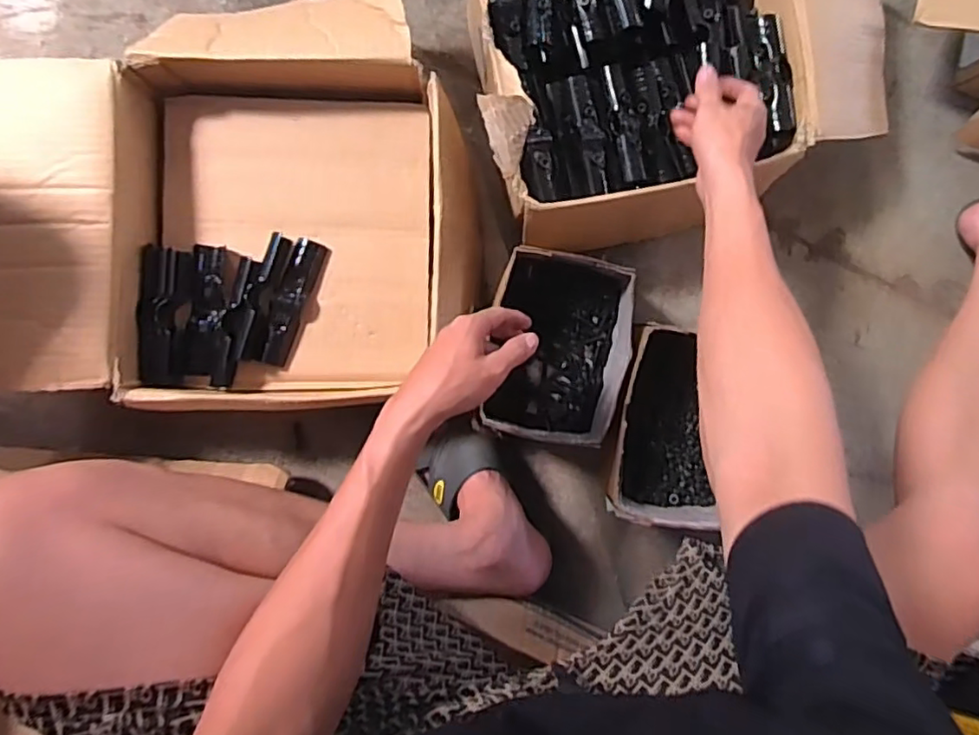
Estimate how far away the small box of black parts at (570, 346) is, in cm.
69.1
